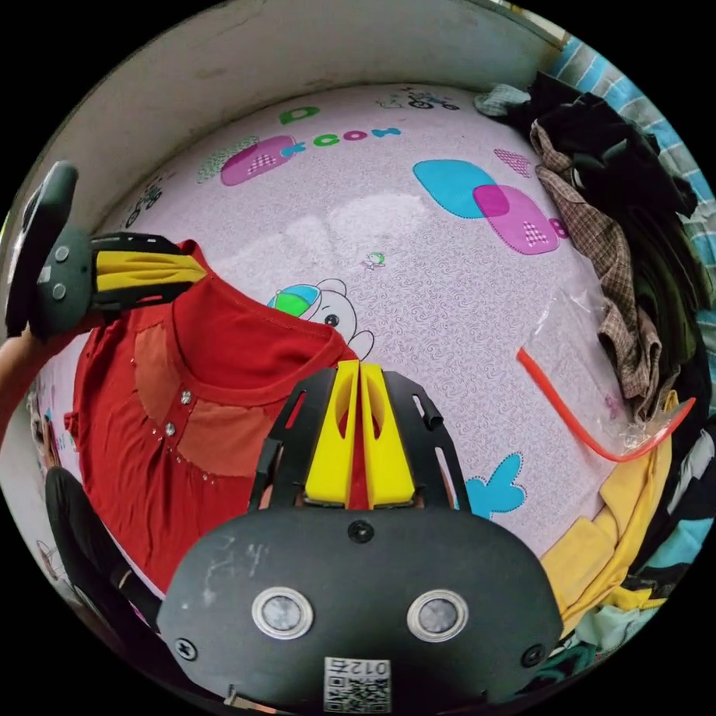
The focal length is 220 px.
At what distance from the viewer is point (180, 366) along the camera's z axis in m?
0.202

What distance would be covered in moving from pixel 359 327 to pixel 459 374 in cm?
10.5

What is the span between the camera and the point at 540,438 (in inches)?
7.14

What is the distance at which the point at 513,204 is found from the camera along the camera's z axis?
0.719 feet

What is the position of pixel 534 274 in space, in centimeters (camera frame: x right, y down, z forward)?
(21.6, -10.4, 20.5)

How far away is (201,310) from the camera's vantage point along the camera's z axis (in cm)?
21.1

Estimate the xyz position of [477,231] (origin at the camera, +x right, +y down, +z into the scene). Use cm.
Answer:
(14.2, -15.2, 21.3)

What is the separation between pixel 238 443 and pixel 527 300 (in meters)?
0.347

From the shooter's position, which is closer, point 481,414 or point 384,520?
point 384,520

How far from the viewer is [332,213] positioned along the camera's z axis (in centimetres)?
22.2

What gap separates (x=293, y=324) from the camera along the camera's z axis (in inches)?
8.02

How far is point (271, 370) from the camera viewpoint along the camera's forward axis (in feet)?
0.652

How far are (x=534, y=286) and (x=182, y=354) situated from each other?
0.421 metres

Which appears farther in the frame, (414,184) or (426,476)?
(414,184)

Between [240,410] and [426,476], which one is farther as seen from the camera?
[240,410]

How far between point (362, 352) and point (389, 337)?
0.029 metres

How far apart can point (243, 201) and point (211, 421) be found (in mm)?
285

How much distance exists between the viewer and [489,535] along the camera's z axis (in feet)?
0.130

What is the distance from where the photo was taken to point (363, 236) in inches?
8.52

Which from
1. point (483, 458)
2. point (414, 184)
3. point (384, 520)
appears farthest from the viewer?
point (414, 184)

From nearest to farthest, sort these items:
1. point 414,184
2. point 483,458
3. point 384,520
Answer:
point 384,520 < point 483,458 < point 414,184

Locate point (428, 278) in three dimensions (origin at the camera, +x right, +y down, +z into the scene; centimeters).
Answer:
(7.2, -8.1, 20.8)

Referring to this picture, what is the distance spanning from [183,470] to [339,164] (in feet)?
1.449
